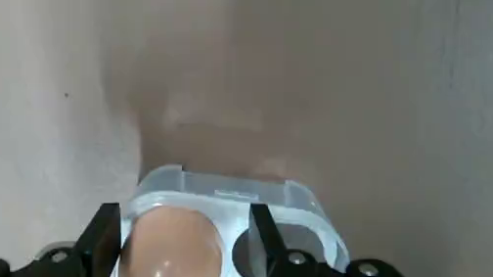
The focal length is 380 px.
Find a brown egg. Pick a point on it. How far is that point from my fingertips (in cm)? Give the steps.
Where the fingertips would meet: pixel (187, 220), depth: about 15.6 cm
Brown egg: pixel (172, 253), depth: about 13.5 cm
Ahead = object depth - fingertip depth = 13.5 - 15.6 = -2.1 cm
Right of the fingertips: about -0.4 cm
Down from the fingertips: about 0.5 cm
Total distance = sqrt(ahead^2 + right^2 + down^2) = sqrt((-2.1)^2 + (-0.4)^2 + 0.5^2) = 2.2 cm
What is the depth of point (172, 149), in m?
0.191
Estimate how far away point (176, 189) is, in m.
0.159
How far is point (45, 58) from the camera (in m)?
0.182
